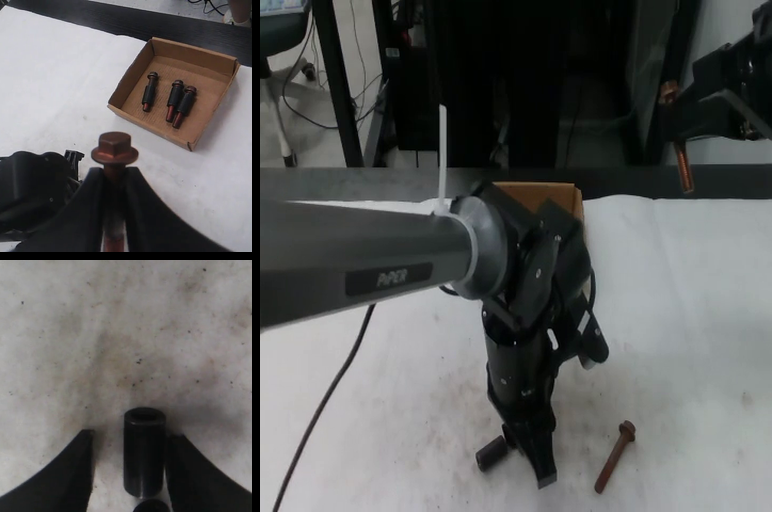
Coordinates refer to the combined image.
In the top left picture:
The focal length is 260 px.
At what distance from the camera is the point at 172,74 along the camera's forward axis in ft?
1.51

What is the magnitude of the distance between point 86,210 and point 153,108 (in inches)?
14.70

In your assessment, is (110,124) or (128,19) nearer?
(110,124)

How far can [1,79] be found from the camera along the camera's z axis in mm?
607

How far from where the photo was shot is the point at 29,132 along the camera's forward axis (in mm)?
513

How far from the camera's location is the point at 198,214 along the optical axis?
36.4 centimetres

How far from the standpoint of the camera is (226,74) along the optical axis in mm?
425

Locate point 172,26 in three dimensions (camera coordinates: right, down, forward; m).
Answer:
(0.093, -0.196, 0.507)

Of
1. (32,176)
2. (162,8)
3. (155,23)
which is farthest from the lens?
(162,8)

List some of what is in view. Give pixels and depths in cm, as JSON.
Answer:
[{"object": "brown cardboard box", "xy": [203, 73], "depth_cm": 44.2}, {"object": "copper-coloured flanged bolt", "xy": [114, 149], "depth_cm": 10.4}]

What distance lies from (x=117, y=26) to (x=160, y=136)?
281 mm

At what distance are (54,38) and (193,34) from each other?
0.33 metres

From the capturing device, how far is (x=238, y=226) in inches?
13.57

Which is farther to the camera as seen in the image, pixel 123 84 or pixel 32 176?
pixel 123 84

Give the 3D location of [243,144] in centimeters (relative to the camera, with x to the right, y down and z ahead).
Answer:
(16.8, 2.5, 38.1)

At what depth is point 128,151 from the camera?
10.8 cm

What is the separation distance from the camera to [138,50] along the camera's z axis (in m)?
0.51
